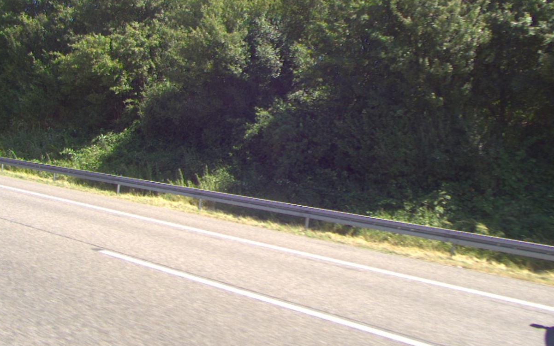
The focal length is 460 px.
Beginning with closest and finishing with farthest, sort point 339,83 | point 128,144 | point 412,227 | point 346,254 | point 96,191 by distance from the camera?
point 346,254 < point 412,227 < point 96,191 < point 339,83 < point 128,144

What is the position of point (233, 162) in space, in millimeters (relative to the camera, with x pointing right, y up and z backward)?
(-1900, 442, -19718)

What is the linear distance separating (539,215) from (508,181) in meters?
1.70

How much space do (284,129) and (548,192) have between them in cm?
920

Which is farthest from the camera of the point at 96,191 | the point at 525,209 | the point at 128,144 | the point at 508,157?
the point at 128,144

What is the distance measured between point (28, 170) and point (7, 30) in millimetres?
10327

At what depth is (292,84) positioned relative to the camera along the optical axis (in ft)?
73.8

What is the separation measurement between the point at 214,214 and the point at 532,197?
34.7 ft

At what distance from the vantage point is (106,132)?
25435 mm

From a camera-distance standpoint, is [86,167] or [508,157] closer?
[508,157]

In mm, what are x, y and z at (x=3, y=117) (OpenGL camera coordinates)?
(-17498, 3400, -28113)

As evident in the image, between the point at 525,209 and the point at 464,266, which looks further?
the point at 525,209

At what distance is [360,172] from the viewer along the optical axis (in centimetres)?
1787

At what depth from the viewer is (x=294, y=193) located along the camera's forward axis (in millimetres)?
17458

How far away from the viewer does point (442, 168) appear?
1618 centimetres

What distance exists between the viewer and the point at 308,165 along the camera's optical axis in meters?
18.2

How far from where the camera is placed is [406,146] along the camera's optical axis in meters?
16.7

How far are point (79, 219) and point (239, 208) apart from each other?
7.26 metres

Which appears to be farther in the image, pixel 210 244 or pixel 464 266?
pixel 464 266

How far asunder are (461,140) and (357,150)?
142 inches

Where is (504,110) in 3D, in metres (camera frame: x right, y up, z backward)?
(8.85, 2.36, -18.35)

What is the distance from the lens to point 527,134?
18.5 m

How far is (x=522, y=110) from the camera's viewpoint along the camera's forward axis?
1864 centimetres
